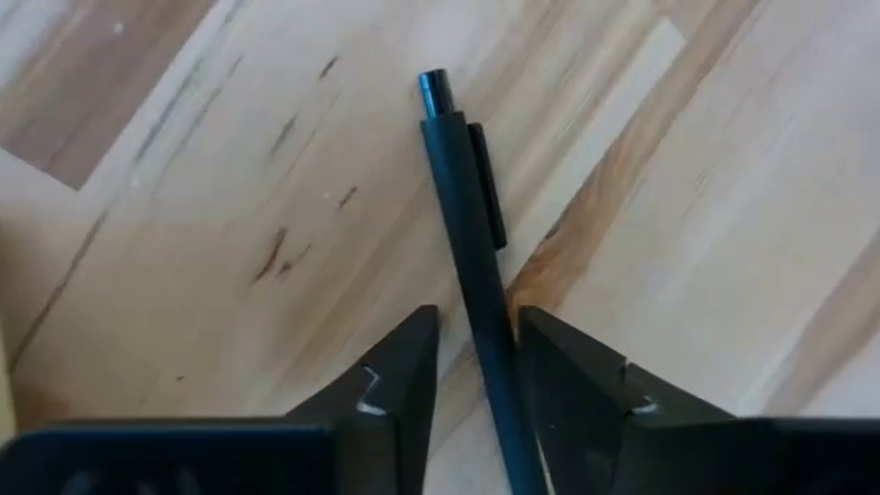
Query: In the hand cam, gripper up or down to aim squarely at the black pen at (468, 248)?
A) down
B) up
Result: B)
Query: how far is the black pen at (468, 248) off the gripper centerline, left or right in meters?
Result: 0.004 metres left
